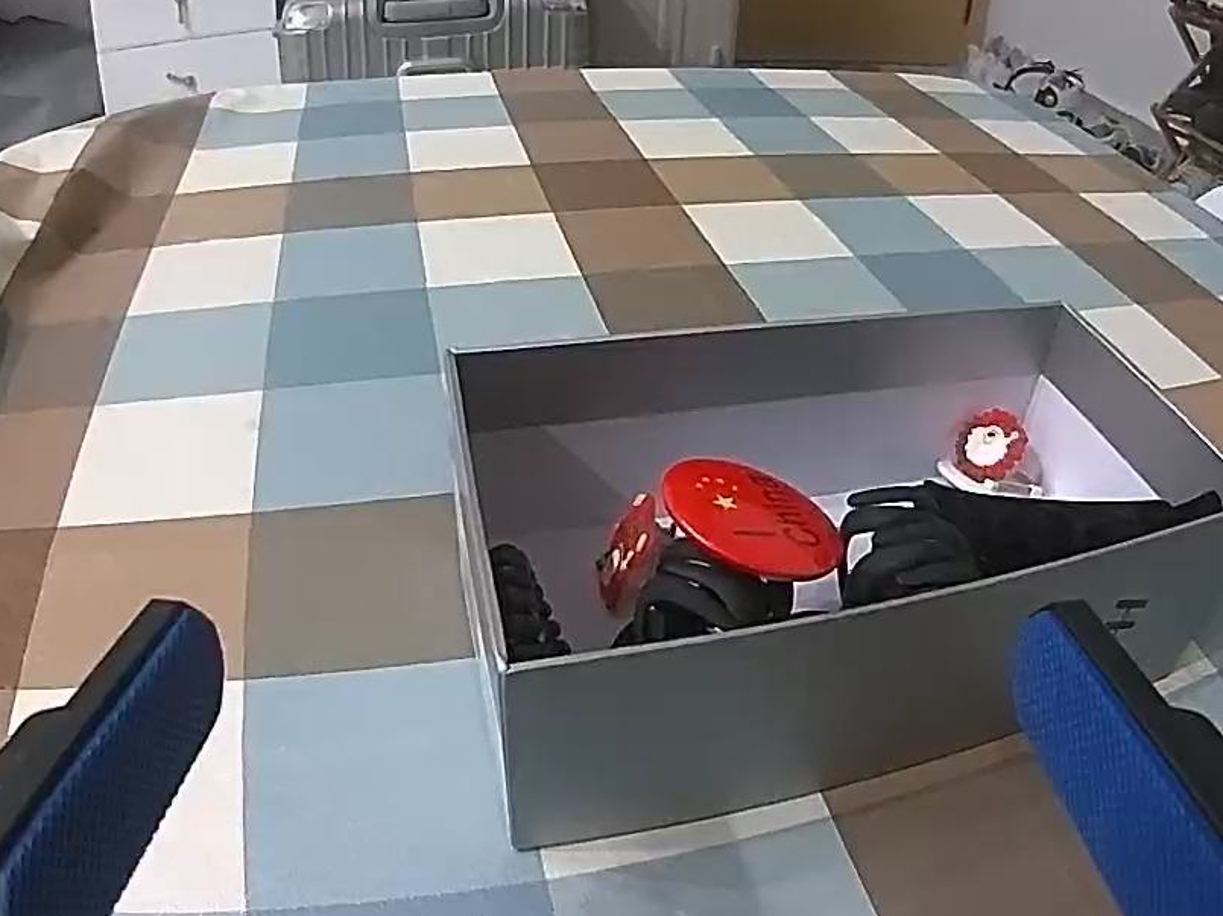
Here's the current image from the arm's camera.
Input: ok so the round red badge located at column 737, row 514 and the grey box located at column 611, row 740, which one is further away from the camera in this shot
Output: the round red badge
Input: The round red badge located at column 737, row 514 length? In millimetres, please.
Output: about 42 millimetres
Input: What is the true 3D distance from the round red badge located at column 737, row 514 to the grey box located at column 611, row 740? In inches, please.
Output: about 2.3 inches
